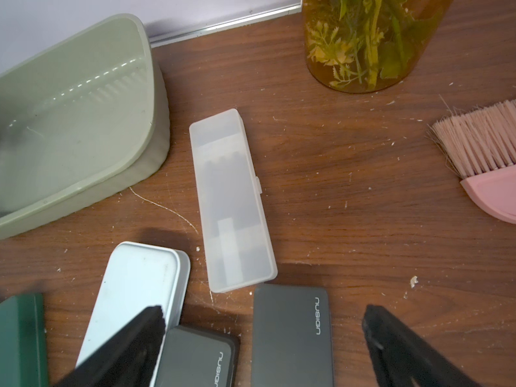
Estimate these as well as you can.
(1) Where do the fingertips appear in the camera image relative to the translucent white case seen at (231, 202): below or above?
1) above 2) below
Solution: 2) below
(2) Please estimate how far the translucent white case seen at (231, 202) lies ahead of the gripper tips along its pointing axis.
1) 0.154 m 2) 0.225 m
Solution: 1) 0.154 m
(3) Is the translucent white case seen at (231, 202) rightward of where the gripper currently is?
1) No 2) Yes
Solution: 1) No
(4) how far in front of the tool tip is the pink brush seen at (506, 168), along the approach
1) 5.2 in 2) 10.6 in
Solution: 1) 5.2 in
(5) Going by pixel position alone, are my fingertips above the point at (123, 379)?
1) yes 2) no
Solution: 1) yes
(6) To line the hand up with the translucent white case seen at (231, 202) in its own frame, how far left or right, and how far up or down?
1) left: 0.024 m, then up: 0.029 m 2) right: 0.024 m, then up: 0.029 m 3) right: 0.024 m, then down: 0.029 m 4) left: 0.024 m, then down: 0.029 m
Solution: 4) left: 0.024 m, then down: 0.029 m
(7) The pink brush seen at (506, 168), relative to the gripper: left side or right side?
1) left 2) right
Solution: 2) right
